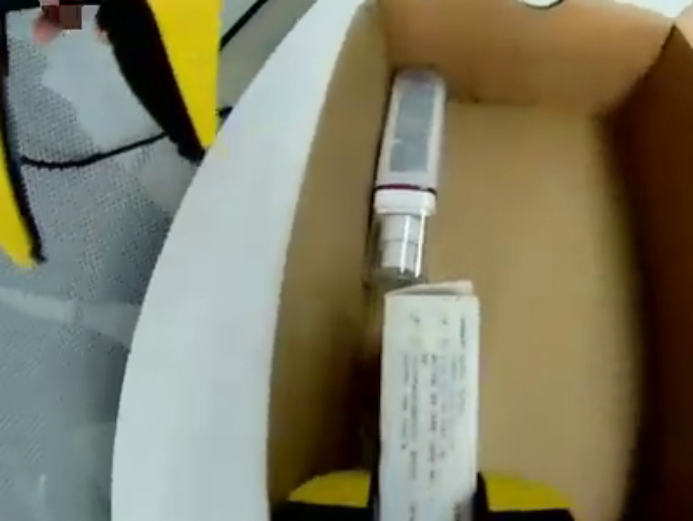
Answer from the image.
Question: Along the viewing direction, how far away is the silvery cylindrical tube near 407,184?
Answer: 157 millimetres

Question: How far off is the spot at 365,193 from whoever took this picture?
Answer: 162 millimetres

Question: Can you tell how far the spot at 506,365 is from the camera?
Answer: 145 millimetres

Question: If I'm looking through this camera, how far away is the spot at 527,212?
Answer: 168 millimetres

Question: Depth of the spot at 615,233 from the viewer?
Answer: 153 millimetres

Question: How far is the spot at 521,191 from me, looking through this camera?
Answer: 172 millimetres

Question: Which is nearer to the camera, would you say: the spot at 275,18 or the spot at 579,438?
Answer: The spot at 579,438

